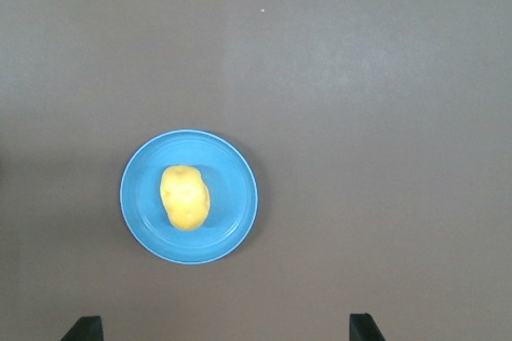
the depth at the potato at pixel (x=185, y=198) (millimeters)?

roughly 561 mm

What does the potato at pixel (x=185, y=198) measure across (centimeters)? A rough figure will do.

roughly 6 cm

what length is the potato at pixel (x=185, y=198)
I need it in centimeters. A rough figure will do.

roughly 9 cm

